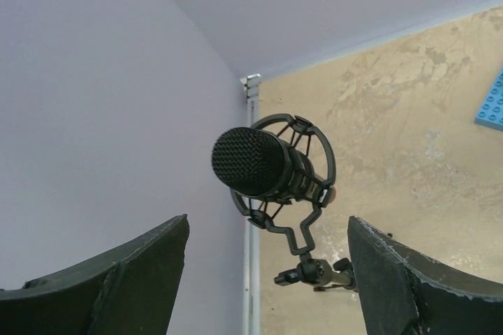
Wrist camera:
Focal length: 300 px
Is the close microphone near (261, 167) within a radius of 3 centimetres around the gripper fingertips? True or false? -> false
